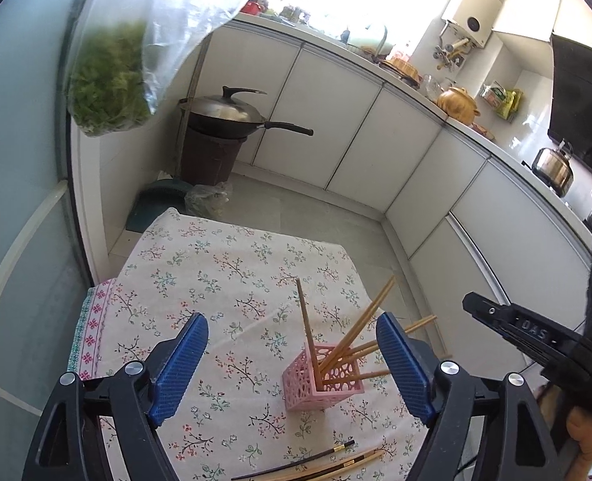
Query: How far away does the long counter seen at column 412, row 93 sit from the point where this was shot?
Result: It's about 973 millimetres away.
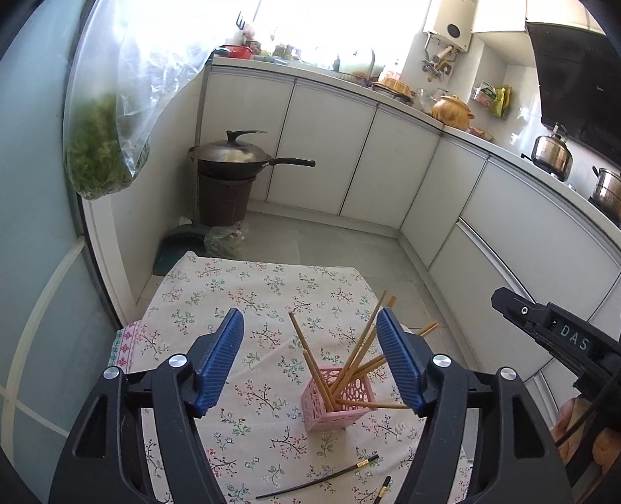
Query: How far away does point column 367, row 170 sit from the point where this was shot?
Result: It's about 1187 millimetres away.
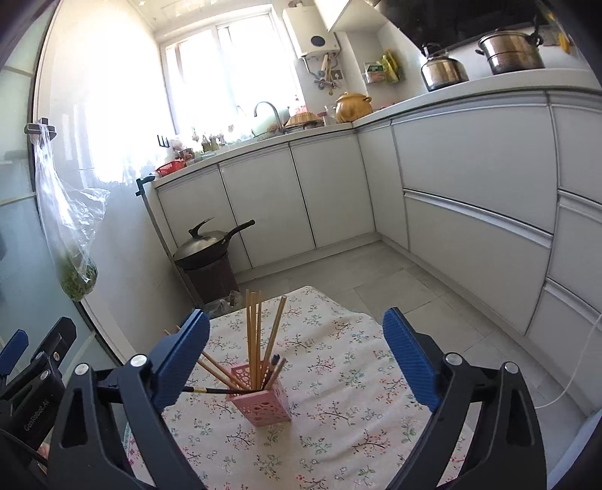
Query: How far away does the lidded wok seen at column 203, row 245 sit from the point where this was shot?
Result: It's about 997 millimetres away.
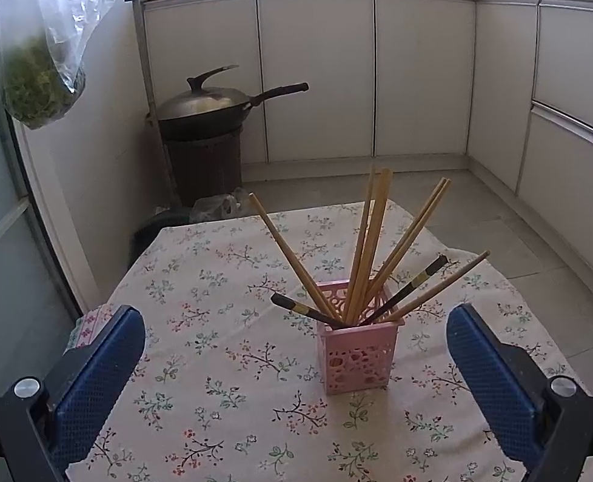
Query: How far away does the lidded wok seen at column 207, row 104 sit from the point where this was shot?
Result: It's about 970 millimetres away.
